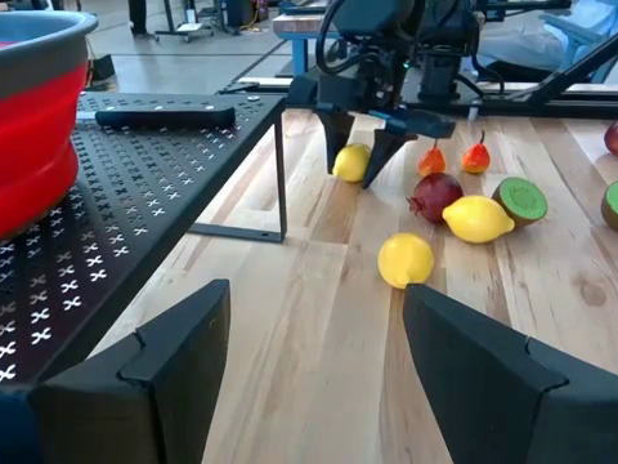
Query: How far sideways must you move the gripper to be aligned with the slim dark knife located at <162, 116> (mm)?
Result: 97 mm left
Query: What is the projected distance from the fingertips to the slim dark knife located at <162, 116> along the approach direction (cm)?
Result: 21.1 cm
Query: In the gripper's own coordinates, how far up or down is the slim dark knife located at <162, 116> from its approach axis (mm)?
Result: 34 mm up
